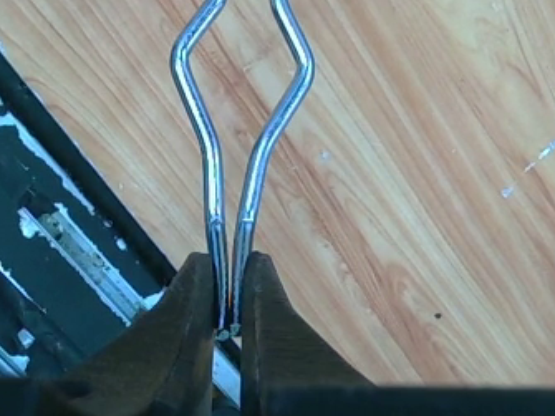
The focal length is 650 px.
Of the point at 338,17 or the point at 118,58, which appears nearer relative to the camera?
the point at 118,58

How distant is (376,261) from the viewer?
11.60 inches

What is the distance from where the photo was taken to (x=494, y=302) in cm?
32.7

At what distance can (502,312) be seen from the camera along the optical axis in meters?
0.33

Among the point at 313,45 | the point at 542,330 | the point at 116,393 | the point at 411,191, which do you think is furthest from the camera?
the point at 542,330

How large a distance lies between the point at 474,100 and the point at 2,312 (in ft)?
0.73

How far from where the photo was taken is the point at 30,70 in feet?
0.73

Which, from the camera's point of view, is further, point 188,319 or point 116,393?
point 188,319

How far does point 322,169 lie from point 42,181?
114 mm

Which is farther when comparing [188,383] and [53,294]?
[53,294]

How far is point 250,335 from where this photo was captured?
0.10 metres

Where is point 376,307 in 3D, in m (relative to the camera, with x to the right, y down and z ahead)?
(0.045, 0.046, 0.299)

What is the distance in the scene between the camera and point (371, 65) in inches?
10.84

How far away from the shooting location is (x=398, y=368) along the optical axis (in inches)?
12.23

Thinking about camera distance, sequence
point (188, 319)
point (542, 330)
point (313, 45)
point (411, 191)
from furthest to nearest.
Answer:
point (542, 330) → point (411, 191) → point (313, 45) → point (188, 319)

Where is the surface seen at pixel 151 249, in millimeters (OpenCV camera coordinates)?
(-50, 16, 253)

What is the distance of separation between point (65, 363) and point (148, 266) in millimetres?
49

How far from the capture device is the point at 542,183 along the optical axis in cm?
32.5

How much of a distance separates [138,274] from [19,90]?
0.270 feet

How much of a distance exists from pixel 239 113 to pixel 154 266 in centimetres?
6.9

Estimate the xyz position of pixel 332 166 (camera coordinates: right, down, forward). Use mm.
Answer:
(23, -18, 277)

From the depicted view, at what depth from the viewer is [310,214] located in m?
0.28

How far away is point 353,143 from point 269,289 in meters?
0.17
